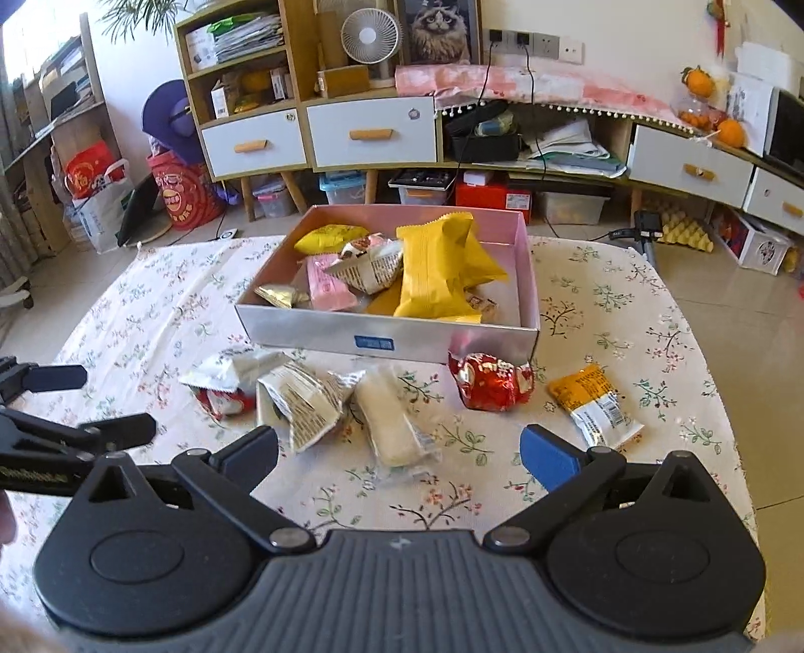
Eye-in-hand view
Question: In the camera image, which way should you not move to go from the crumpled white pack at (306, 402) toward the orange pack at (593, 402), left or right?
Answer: left

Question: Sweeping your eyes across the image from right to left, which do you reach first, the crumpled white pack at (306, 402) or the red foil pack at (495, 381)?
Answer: the red foil pack

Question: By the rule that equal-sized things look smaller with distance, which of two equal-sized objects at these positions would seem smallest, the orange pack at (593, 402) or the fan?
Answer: the fan

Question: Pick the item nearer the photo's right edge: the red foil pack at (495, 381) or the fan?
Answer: the red foil pack

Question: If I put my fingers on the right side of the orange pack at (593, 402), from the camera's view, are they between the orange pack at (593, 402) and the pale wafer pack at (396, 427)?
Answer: no

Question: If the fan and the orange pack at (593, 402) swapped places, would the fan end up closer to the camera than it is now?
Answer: yes

